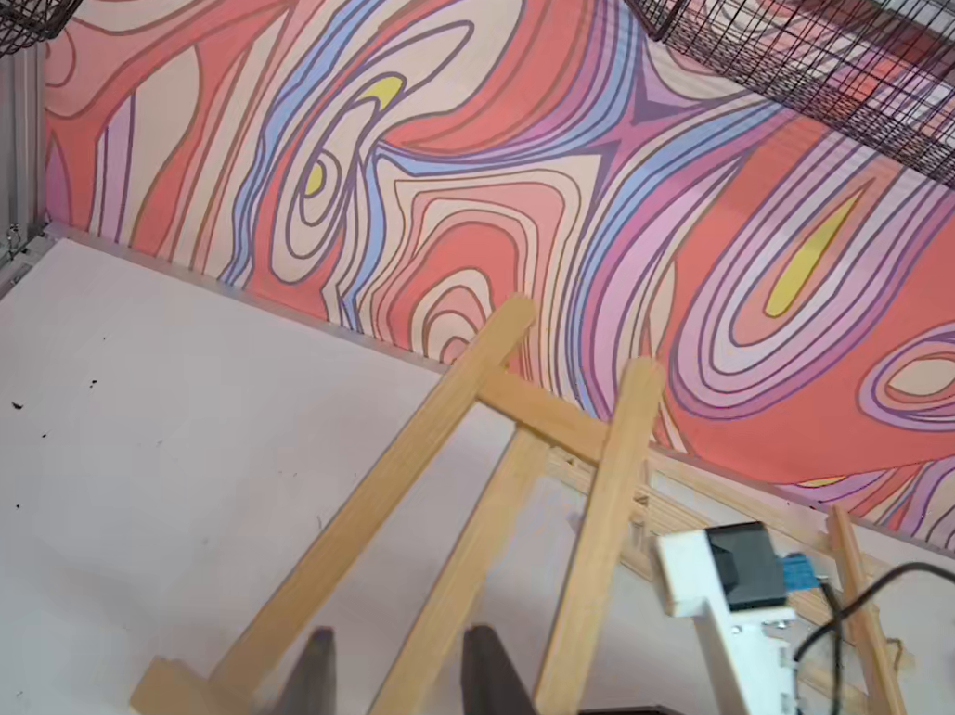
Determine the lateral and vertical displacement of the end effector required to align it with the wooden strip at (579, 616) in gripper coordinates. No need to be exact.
0.08 m right and 0.15 m down.
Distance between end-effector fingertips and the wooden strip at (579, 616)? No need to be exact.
0.21 m.
